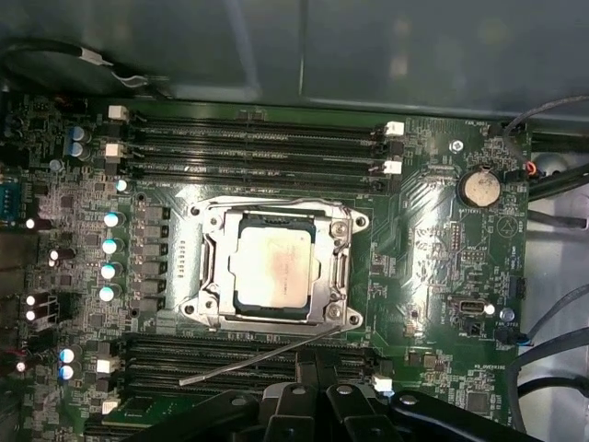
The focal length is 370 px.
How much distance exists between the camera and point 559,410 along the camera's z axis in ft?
0.737

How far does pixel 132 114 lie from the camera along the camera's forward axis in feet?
0.648

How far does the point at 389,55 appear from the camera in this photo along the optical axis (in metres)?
0.149

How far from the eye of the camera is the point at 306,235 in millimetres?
203

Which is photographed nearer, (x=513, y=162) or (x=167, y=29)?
(x=167, y=29)

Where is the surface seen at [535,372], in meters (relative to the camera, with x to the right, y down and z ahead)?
(0.150, 0.091, 0.223)

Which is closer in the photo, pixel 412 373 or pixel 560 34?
pixel 560 34

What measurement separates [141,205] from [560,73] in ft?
0.708

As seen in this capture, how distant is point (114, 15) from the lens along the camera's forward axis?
0.134 m

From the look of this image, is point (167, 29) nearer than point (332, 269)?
Yes

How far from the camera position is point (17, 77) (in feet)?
0.597

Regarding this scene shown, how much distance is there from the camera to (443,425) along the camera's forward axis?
0.098 metres

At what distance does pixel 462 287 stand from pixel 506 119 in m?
0.101

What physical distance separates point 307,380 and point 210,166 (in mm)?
132

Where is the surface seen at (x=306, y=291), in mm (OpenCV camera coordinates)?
(7, 36, 203)

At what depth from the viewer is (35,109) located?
0.696 feet

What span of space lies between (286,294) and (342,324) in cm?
3.7

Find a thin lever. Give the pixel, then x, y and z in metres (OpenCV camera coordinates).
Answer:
(258, 357), at (-0.020, 0.075, 0.207)

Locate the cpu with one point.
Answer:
(273,268)
